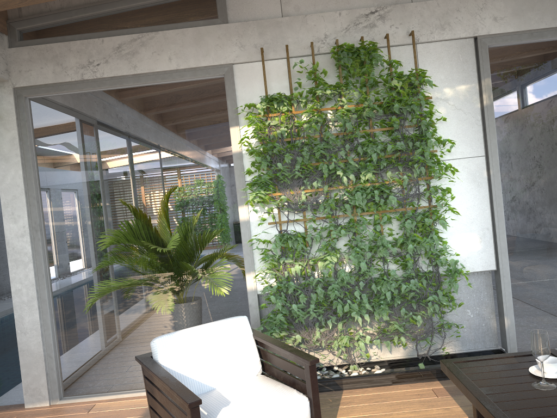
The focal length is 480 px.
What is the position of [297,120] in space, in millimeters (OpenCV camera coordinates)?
(146, -691, 3750)

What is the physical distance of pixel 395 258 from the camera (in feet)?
12.4

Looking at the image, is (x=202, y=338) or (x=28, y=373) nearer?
(x=202, y=338)

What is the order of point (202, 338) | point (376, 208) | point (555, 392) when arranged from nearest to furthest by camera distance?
point (555, 392) < point (202, 338) < point (376, 208)

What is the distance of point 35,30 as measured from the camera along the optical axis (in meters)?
4.01

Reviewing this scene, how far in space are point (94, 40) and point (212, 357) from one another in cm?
273

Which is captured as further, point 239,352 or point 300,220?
point 300,220

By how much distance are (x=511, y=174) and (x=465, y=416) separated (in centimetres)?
197

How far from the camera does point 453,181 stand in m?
3.81

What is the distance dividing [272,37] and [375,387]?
2.87m

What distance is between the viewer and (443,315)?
4052mm

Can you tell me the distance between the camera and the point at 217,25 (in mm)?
3927

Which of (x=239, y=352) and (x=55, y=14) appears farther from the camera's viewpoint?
(x=55, y=14)

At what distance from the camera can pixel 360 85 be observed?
3818 mm

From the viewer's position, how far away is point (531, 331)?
252 centimetres

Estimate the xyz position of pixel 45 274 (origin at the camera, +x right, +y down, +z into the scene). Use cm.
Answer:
(-194, 54, 403)

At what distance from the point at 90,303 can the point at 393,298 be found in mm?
2505

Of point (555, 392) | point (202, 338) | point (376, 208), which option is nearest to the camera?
point (555, 392)

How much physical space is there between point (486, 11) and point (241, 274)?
2917 mm

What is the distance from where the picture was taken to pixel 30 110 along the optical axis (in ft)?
13.2

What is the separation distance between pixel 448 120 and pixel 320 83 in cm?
108

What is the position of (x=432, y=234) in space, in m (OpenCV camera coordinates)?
(1.22, 0.20, 3.82)

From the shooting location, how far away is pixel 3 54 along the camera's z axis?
12.9ft
